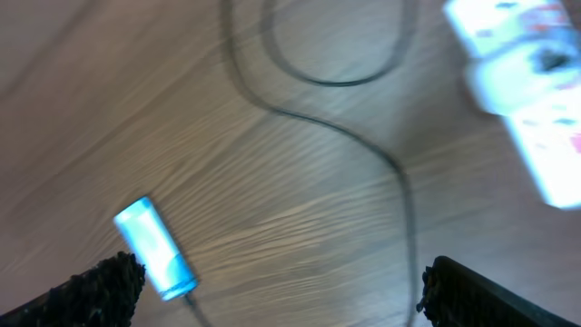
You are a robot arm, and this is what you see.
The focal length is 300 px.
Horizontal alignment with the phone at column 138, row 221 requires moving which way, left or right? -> Left.
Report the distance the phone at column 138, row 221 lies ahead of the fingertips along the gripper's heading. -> 29.5 cm.
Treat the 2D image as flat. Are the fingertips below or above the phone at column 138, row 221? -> Below.
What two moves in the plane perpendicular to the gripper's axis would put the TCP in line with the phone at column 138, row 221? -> 22.9 cm to the left, then 19.5 cm down.
